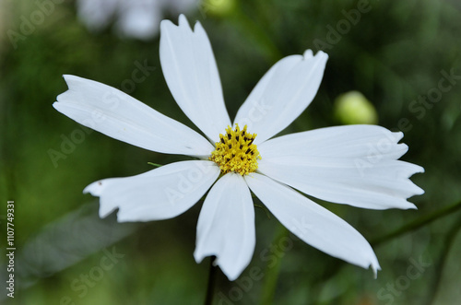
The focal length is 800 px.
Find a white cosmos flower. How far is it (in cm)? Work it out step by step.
Pixel: (253, 159)
Endpoints: (53, 104), (413, 206)
Size in pixels = √((413 - 53)² + (206 - 104)²) = 374 px
Physical size ≈ 7.1 cm
Depth = focal length · physical size / size in pixels = 800 · 7.1 / 374 = 15.2 cm
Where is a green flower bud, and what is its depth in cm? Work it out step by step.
Pixel: (354, 109)
Endpoints: (335, 102), (377, 117)
Size in pixels = √((377 - 335)² + (117 - 102)²) = 45 px
Physical size ≈ 1.1 cm
Depth = focal length · physical size / size in pixels = 800 · 1.1 / 45 = 19.6 cm
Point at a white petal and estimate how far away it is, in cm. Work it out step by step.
Pixel: (343, 166)
Endpoints: (260, 153), (422, 171)
Size in pixels = √((422 - 260)² + (171 - 153)²) = 163 px
Physical size ≈ 3.2 cm
Depth = focal length · physical size / size in pixels = 800 · 3.2 / 163 = 15.7 cm
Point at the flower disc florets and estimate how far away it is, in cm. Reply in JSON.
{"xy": [236, 151], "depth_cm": 15.2}
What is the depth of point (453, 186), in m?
0.24
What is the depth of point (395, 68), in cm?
25.2
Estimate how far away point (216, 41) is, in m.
0.26
